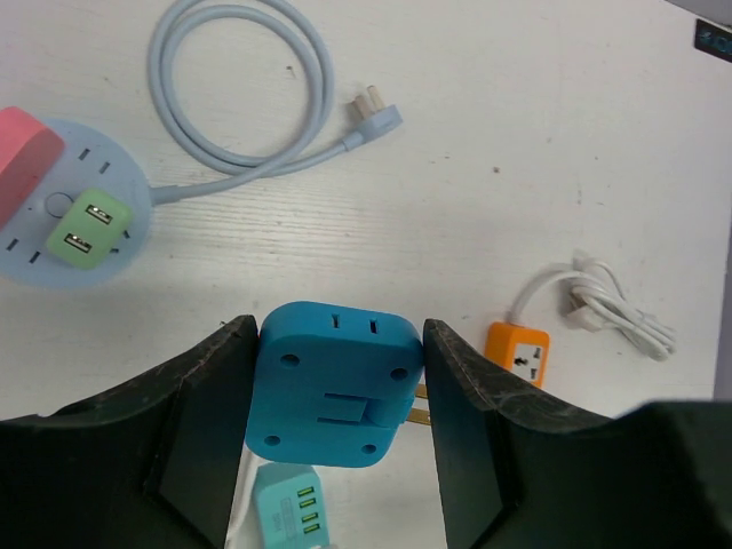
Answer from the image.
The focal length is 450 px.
Camera distance of the blue square plug adapter @ 332,383? Use a full sentence.

The blue square plug adapter @ 332,383 lies at roughly 14.5 cm from the camera.

What depth would a depth sensor at the camera report for the green adapter @ 92,227? Use a full sentence.

Measured from the camera, the green adapter @ 92,227 is 23.1 cm away.

I'd like the distance from the camera to the spot at pixel 571,134. Use a full sentence.

The estimated depth of the spot at pixel 571,134 from the camera is 45.5 cm.

What's the distance to the spot at pixel 268,518 from the camera position? Use a full sentence.

In camera coordinates, the spot at pixel 268,518 has a depth of 32.8 cm.

